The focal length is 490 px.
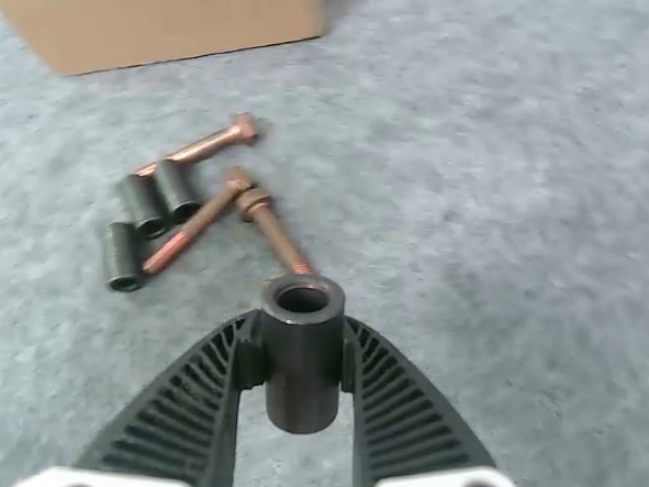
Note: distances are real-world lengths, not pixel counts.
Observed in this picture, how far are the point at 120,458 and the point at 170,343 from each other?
6.75 inches

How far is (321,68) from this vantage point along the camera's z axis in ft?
1.009

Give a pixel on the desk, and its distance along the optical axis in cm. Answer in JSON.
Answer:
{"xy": [496, 202], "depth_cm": 25.0}

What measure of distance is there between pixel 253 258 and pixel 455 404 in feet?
0.398

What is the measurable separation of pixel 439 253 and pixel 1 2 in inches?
11.27

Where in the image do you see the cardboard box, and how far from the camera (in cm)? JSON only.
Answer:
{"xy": [168, 28], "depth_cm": 29.9}

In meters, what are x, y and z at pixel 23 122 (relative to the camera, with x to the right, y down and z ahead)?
(-0.197, -0.079, 0.328)

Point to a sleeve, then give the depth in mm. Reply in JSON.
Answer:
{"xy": [301, 384], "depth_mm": 119}

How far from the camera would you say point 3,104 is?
0.339 metres

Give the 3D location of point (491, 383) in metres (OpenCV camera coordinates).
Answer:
(0.073, 0.061, 0.216)

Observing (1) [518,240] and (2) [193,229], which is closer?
(1) [518,240]

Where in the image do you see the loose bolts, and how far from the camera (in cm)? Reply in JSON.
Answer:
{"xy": [194, 147], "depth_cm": 28.3}

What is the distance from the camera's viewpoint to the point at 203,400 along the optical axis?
3.75 inches

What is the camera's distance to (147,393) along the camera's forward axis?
0.313ft

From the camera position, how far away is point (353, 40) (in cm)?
31.3

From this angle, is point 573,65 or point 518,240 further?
point 573,65

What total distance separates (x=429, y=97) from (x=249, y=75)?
0.114 m

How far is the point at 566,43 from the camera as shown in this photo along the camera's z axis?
0.285 metres

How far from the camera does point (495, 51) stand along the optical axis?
291 mm

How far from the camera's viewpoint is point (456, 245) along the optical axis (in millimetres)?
245

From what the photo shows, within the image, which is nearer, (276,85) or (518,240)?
(518,240)
